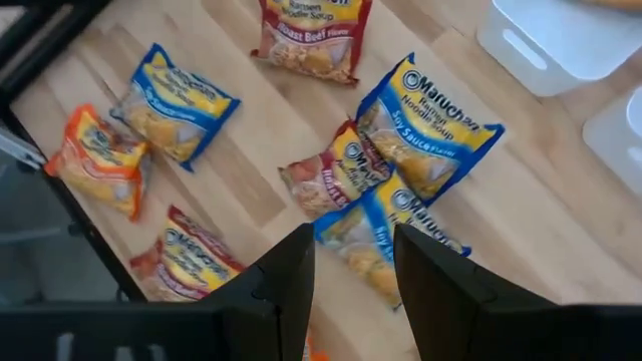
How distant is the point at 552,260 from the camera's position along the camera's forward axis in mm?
362

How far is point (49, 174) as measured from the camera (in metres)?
0.454

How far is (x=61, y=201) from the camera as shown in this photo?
463 millimetres

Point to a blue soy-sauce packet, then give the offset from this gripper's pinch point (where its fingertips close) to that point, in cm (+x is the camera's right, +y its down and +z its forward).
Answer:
(426, 130), offset (9.9, -7.4, 23.8)

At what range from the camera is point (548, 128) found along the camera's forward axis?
37.2cm

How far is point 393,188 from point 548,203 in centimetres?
19.3

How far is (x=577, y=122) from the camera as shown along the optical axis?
368 millimetres

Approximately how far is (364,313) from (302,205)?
0.500 ft

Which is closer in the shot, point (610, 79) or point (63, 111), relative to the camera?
point (610, 79)

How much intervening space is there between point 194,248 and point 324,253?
15.9 cm

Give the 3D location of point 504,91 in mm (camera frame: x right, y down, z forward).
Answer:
(215, -109, 383)

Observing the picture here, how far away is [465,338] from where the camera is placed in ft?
0.201

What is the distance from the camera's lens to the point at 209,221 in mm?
429

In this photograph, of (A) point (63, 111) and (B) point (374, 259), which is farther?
(A) point (63, 111)

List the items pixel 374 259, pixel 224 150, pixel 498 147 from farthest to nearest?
pixel 224 150 → pixel 498 147 → pixel 374 259

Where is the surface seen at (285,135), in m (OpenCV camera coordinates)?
(-0.052, -0.060, 0.422)

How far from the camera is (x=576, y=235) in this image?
360mm

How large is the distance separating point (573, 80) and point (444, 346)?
34.5 centimetres
